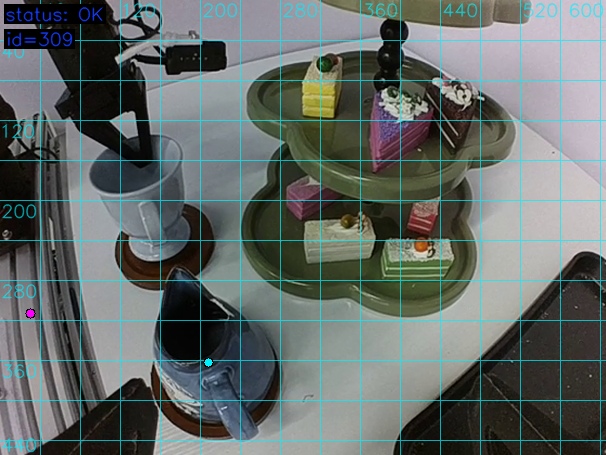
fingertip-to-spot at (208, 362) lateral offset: 2.4 inches left.
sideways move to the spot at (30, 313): 11.3 inches left.
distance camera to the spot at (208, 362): 8.1 inches.
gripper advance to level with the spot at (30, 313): 6.4 inches.
